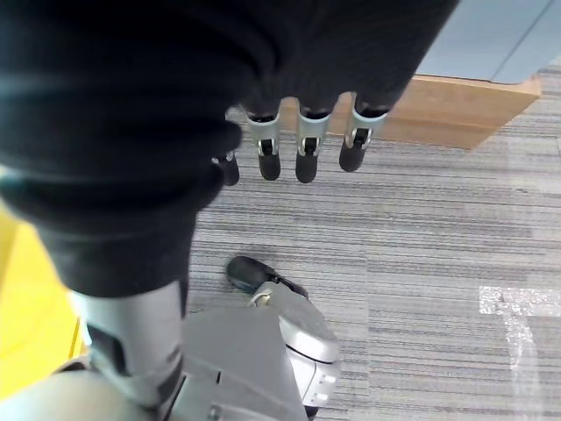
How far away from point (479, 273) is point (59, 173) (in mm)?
746

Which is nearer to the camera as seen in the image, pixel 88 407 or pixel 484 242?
pixel 88 407

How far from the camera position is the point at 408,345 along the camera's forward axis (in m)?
0.576

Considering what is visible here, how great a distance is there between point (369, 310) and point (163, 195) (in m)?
0.595

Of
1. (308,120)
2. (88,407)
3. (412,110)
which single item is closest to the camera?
(88,407)

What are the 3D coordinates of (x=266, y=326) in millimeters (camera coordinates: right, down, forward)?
(0, 87, 234)

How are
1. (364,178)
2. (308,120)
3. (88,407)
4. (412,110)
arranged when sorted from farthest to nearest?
(364,178) → (412,110) → (308,120) → (88,407)

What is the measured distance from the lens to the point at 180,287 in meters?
0.112

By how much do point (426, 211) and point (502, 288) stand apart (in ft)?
0.738

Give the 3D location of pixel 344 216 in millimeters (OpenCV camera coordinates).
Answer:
(179, -17, 631)

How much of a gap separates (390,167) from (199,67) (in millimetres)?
672

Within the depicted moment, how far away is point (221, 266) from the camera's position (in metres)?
0.609

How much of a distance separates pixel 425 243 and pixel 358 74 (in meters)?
0.623

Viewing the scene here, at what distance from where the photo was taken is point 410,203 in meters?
0.633

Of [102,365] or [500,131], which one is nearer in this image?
[102,365]

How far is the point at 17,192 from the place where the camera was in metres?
0.073

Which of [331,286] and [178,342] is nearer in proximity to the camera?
[178,342]

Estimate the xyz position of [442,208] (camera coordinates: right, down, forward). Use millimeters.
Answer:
(398, -35, 628)

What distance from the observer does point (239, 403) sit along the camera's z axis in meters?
0.151

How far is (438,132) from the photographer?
23.52 inches

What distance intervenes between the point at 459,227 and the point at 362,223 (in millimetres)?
214

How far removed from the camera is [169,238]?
9.7 centimetres

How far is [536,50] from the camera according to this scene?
1.184ft
